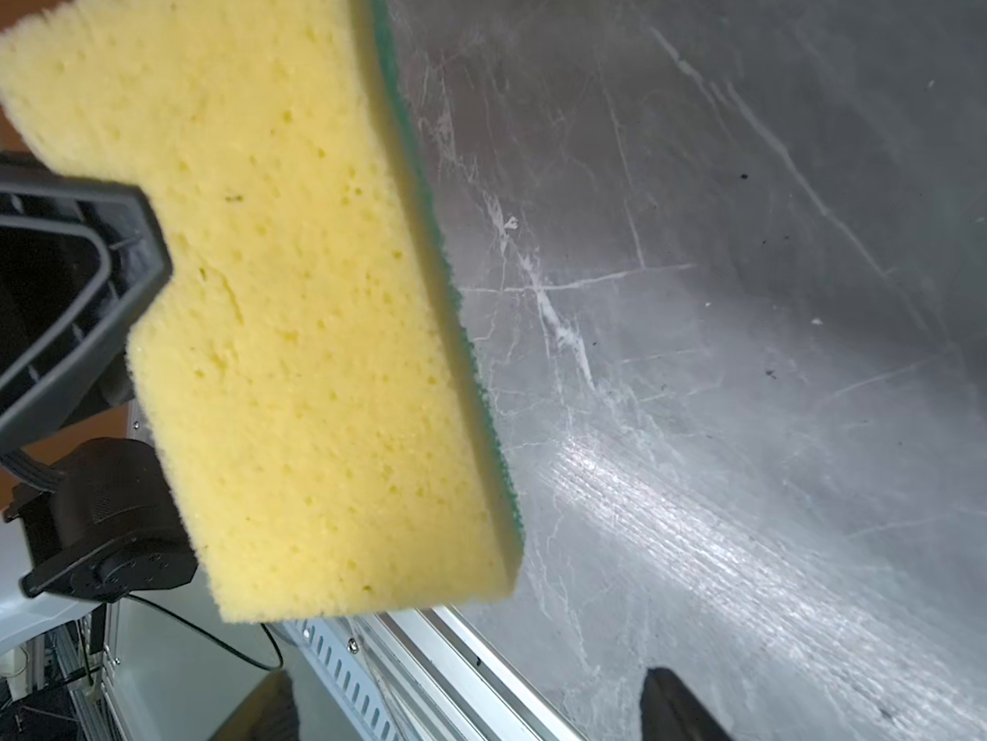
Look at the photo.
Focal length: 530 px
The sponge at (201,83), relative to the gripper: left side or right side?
I'd say left.

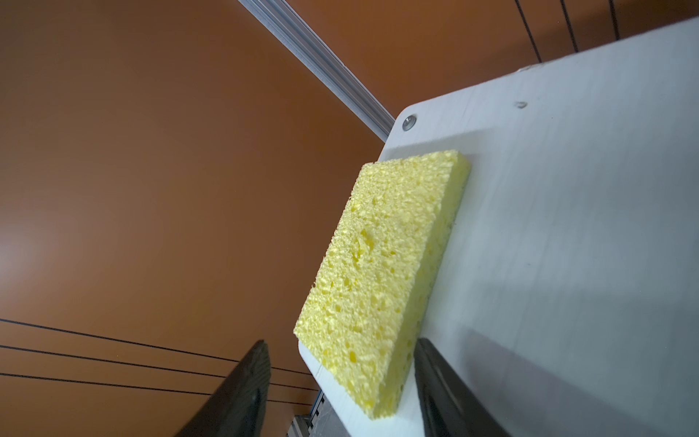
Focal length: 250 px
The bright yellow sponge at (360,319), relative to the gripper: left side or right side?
I'd say right.

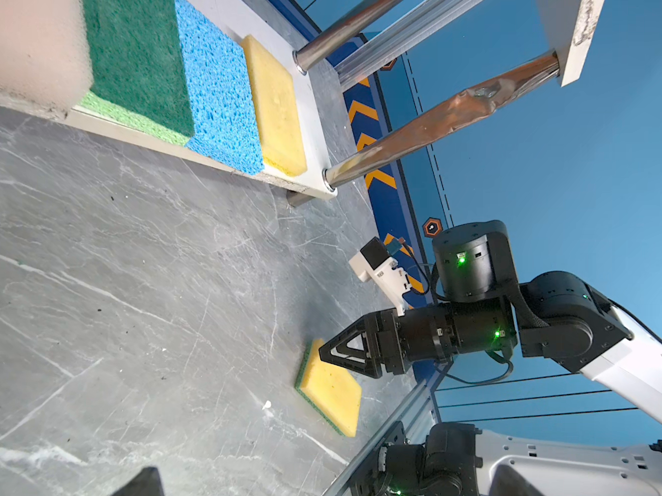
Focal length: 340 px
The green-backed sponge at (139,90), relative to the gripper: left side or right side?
I'd say left.

